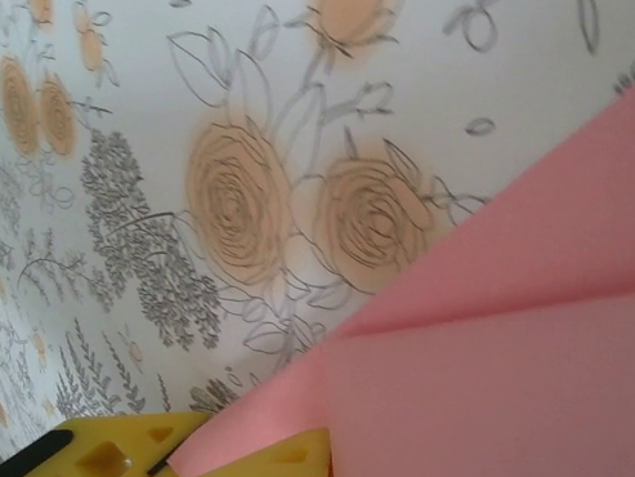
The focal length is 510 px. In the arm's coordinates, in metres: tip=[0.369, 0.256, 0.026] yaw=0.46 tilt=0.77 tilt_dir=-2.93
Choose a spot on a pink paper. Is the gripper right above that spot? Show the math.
Pink paper: at (555, 436)
Spot straight below the gripper: (385, 418)
Offset right in the picture: about 0.040 m
Offset up in the picture: about 0.024 m, ignoring height (the point only appears below the landing spot because of the viewpoint)
Picture right, in the arm's axes = (cos(yaw), sin(yaw)) = (cos(0.46), sin(0.46)) = (0.896, 0.444)
Picture up, in the arm's axes = (-sin(yaw), cos(yaw)) = (-0.444, 0.896)
Move = offset right * picture right + offset up * picture up = 0.040 * (0.896, 0.444) + 0.024 * (-0.444, 0.896) = (0.025, 0.039) m
Target = tip + move = (0.369, 0.256) + (0.025, 0.039) = (0.394, 0.295) m
Length of the move = sqrt(0.025^2 + 0.039^2) = 0.046 m
Lined up (within 0.02 m)? 0.046 >= 0.02, so no
